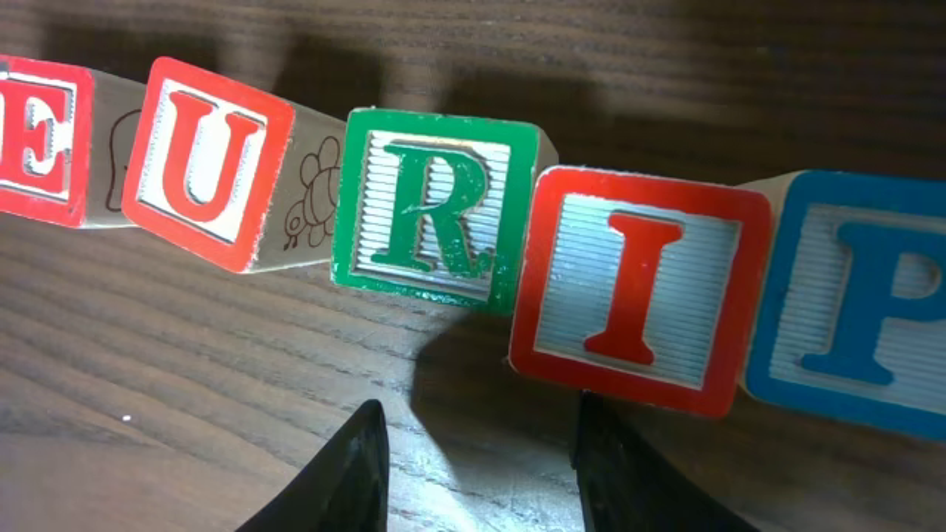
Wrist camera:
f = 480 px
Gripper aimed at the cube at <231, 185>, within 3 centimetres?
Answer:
no
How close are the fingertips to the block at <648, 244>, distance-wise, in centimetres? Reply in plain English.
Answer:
Straight-line range from the fingertips to the block at <648, 244>: 5.4 centimetres.
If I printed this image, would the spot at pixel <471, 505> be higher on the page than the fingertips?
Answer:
No.
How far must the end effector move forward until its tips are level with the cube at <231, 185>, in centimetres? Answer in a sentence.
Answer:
The gripper's remaining advance to be level with the cube at <231, 185> is 0.6 centimetres.
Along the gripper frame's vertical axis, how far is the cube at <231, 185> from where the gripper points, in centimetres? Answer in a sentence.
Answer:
The TCP, moving up or down in the tool frame to center on the cube at <231, 185>, needs to go 5.0 centimetres up.
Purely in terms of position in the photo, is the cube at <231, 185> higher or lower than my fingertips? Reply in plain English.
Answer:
In the photo, the cube at <231, 185> appears higher than the fingertips.
